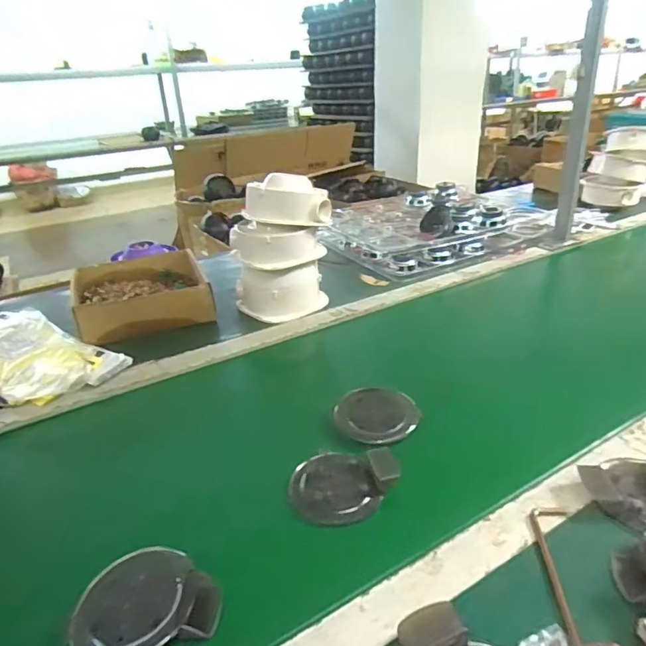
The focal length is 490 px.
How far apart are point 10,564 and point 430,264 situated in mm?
880

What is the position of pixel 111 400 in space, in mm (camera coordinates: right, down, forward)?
(-280, 103, 653)

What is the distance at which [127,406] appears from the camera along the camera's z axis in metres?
0.690

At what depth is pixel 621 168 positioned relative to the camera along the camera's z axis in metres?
1.174

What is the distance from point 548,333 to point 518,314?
7.8 centimetres

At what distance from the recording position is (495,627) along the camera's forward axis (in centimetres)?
33.7

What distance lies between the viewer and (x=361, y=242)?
3.383 feet

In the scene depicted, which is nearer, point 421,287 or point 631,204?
point 421,287

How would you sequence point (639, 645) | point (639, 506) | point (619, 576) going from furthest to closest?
point (639, 506), point (619, 576), point (639, 645)

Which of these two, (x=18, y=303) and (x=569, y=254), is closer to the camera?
(x=18, y=303)

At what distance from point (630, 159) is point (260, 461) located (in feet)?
3.571

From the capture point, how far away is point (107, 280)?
0.881m

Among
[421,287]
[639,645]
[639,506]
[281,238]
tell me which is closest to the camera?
[639,645]

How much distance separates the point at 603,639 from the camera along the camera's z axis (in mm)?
324

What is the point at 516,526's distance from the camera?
41.3 cm

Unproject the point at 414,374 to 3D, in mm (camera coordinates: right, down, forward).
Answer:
(185, 103, 991)

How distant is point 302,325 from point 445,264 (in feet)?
1.137

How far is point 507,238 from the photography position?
1.095 meters

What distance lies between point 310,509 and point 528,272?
774 mm

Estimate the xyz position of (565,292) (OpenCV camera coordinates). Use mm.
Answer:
(512, -65, 1043)

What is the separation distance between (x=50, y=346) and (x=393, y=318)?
589mm

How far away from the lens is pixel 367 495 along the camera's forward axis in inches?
17.94

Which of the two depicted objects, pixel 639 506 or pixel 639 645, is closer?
pixel 639 645
